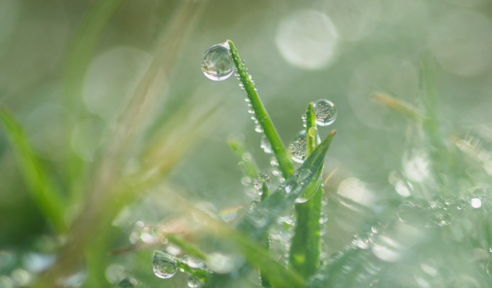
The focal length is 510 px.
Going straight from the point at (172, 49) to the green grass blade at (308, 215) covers 28 mm.
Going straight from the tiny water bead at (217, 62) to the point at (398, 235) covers 18 mm.
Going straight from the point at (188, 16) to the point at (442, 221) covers 33 mm.
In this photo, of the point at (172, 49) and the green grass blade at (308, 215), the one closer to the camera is the green grass blade at (308, 215).
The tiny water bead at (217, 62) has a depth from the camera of 38 mm.
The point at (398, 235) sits 33 mm from the camera.
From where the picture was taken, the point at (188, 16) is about 54 mm away.
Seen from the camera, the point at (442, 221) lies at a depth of 35 mm.
